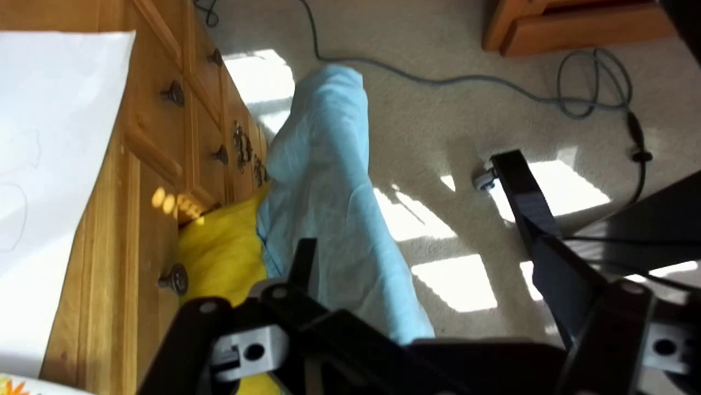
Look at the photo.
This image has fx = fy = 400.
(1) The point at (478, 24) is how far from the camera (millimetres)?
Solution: about 1266 millimetres
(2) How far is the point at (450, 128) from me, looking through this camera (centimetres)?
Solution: about 114.5 centimetres
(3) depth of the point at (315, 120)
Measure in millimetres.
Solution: about 287 millimetres
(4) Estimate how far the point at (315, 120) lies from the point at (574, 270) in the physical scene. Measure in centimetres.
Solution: about 20.2 centimetres
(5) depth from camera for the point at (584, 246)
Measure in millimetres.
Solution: about 779 millimetres
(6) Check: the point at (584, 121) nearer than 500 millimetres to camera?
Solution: no
